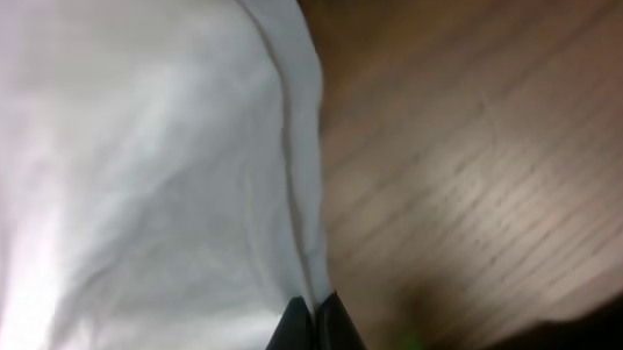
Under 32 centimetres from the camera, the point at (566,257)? yes
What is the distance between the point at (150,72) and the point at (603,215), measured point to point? 20.1 centimetres
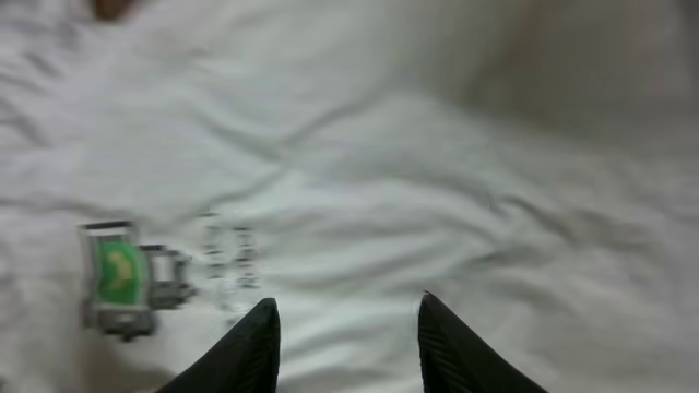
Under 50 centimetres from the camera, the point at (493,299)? yes
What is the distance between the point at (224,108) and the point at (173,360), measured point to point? 21.5 centimetres
